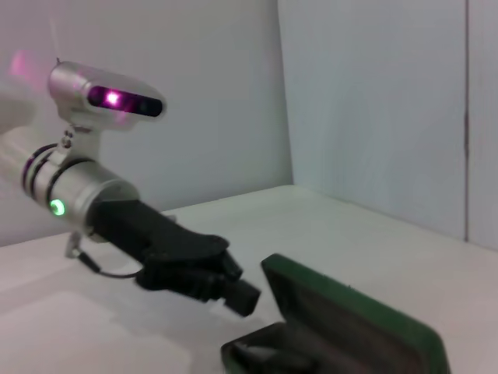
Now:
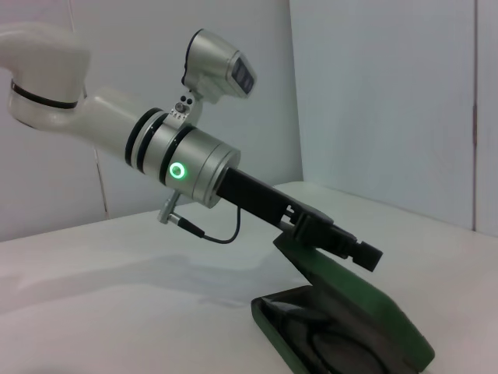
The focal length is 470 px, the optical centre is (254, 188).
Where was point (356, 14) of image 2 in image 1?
[345, 16]
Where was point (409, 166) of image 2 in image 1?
[399, 173]
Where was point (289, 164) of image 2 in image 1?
[279, 167]
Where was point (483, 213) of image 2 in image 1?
[475, 225]
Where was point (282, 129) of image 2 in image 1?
[271, 132]
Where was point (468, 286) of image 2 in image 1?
[459, 304]
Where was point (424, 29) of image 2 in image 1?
[414, 33]
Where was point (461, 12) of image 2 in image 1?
[452, 17]
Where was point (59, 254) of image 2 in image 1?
[37, 266]
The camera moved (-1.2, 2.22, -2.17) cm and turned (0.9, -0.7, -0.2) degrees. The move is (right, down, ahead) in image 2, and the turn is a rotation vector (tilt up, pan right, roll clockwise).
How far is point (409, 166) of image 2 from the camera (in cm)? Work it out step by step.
In image 1: (399, 173)
Lens distortion: small
With the camera's turn undone = (399, 173) rotated by (-0.9, 0.7, 0.2) degrees = (405, 181)
Shift in y = 181 − 166 = 15 px
Pixels from centre = 181 − 188 = -7 px
Depth = (focal length × move down − pixels from centre × move ahead) ÷ shift = (470 × 2.22 − (-7) × (-2.17)) ÷ 15 = (1043.4 − 15.19) ÷ 15 = 1028.21 ÷ 15 = 68.5 cm
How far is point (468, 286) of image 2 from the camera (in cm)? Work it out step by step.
In image 1: (459, 304)
Lens distortion: small
With the camera's turn undone = (459, 304) rotated by (-0.9, 0.7, 0.2) degrees = (466, 313)
Shift in y = 313 − 286 = 27 px
Pixels from centre = 313 − 188 = 125 px
Depth = (focal length × move down − pixels from centre × move ahead) ÷ shift = (470 × 2.22 − 125 × (-2.17)) ÷ 27 = (1043.4 − (-271.25)) ÷ 27 = 1314.65 ÷ 27 = 48.7 cm
